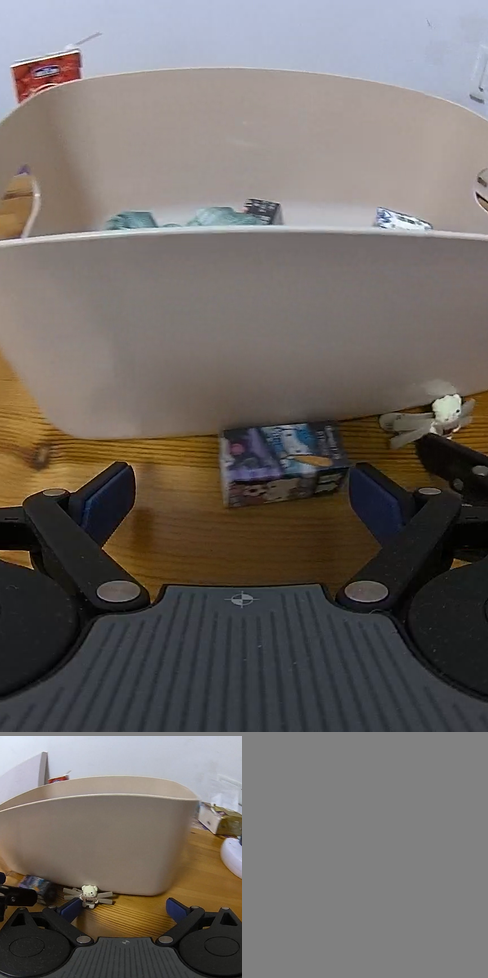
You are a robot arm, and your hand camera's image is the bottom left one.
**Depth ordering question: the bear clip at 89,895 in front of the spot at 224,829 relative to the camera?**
Yes.

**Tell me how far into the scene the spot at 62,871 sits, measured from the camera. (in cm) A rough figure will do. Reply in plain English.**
The range from the camera to the spot at 62,871 is 14 centimetres.

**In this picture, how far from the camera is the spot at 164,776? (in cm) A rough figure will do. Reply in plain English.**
The z-distance from the camera to the spot at 164,776 is 44 centimetres.

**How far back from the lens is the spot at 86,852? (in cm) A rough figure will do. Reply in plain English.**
The spot at 86,852 is at a depth of 12 centimetres.

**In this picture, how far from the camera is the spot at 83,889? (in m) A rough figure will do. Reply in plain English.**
In camera coordinates, the spot at 83,889 has a depth of 0.15 metres.

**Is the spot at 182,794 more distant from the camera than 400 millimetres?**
No.

